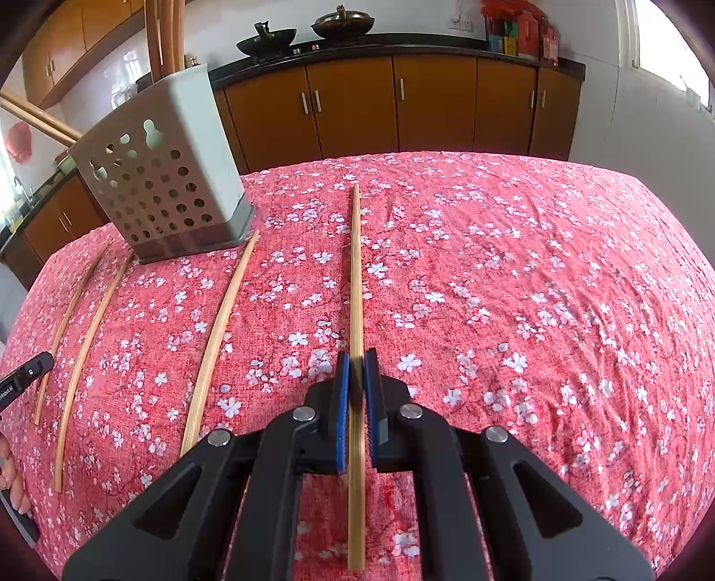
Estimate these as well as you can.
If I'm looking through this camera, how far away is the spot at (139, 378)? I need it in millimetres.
133 millimetres

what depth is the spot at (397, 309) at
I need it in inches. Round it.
6 inches

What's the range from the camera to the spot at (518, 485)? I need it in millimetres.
41 millimetres

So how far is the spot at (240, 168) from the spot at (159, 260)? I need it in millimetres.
1228 millimetres

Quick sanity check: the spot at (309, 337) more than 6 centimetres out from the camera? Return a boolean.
true

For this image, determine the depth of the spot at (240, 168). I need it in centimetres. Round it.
121 centimetres

